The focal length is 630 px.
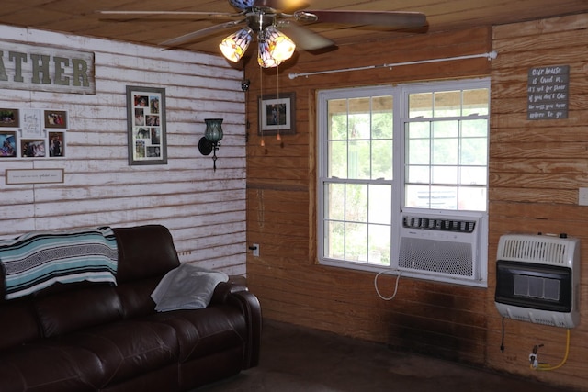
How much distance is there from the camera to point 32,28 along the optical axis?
437cm

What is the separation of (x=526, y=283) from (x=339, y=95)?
2.16 meters

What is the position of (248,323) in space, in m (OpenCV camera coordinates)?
(-0.31, 0.88, 4.33)

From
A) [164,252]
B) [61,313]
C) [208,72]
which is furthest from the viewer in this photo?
[208,72]

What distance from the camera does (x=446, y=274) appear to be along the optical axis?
15.3ft

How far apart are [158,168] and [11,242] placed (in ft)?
5.01

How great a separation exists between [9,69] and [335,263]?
2.91 meters

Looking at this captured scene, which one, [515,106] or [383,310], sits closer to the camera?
[515,106]

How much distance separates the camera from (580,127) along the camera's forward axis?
13.1 ft

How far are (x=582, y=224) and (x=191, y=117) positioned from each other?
3.21 metres

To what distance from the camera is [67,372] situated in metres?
3.38

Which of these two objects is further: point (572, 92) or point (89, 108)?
point (89, 108)

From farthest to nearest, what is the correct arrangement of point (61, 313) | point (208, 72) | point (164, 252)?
point (208, 72), point (164, 252), point (61, 313)

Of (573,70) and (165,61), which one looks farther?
(165,61)

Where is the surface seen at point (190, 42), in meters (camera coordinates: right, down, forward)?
(-0.82, -1.22, 5.00)

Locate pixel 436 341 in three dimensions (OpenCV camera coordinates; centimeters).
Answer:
(108, 110, 475)

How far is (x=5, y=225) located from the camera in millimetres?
4305

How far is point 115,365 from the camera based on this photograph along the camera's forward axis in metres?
3.56

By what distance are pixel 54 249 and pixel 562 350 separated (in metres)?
3.38

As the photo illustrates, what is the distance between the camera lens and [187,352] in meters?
3.96

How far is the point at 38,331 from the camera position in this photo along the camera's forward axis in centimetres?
384

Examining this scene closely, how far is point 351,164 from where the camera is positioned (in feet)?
17.2

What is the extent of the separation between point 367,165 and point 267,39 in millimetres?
2484
